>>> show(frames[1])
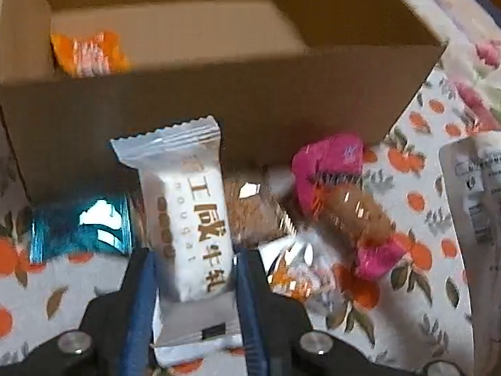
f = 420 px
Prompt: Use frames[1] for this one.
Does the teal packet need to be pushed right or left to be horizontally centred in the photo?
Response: right

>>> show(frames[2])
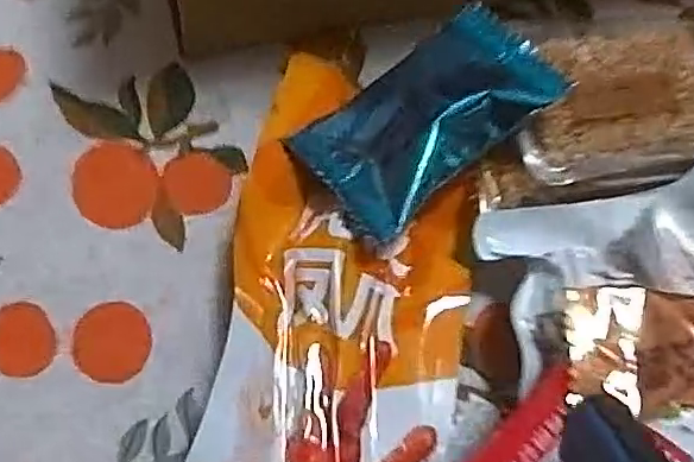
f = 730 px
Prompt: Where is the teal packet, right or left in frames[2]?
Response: right

